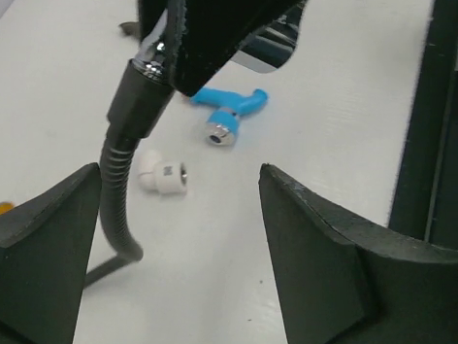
Which direction, left or right, would the white elbow fitting need to go to end up on the other side of the blue faucet as seen by the camera?
a) left b) right
=> b) right
If you edit the photo so the white elbow fitting and the blue faucet trade places, would the white elbow fitting then be on the left or right of the blue faucet?
a) left b) right
=> b) right
